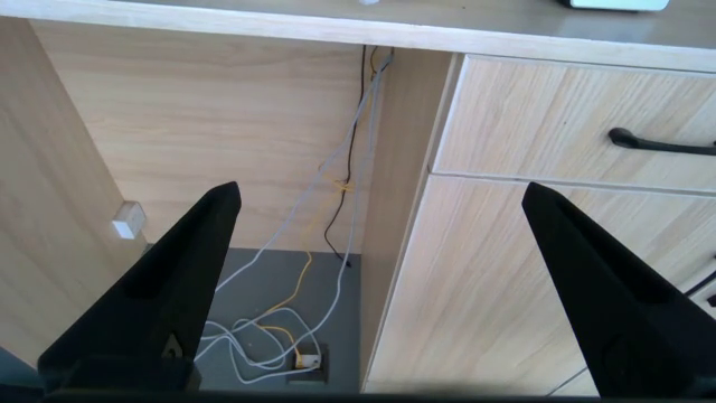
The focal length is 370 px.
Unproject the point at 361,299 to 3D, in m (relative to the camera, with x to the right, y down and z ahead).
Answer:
(0.004, 0.275, 1.250)

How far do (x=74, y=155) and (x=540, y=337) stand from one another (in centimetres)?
118.9

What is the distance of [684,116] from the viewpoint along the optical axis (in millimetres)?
312

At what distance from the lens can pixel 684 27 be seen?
0.988 ft

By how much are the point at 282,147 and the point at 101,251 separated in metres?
0.64

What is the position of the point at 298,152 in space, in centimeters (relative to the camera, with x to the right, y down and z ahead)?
(-17.9, -17.8, 108.2)

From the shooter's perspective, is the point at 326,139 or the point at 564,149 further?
the point at 326,139

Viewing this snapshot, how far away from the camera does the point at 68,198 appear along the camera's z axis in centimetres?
100.9

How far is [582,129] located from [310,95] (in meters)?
0.73

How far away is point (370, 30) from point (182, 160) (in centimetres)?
102.0

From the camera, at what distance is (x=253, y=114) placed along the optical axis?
995mm

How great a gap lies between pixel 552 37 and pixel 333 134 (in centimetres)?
80.1

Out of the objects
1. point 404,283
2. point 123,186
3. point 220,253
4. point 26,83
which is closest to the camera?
point 220,253

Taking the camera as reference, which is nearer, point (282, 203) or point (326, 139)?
point (326, 139)

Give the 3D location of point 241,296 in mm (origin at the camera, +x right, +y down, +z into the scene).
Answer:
(-409, 275, 1303)

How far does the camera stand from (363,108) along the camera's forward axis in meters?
0.95

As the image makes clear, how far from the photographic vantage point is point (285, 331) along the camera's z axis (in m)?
1.23

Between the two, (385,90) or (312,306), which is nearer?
(385,90)

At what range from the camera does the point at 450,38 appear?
260mm

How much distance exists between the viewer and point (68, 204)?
1.01 m

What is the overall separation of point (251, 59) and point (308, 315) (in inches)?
31.54

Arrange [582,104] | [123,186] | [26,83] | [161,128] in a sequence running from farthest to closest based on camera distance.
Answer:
1. [123,186]
2. [161,128]
3. [26,83]
4. [582,104]

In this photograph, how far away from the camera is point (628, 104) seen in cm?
30.2
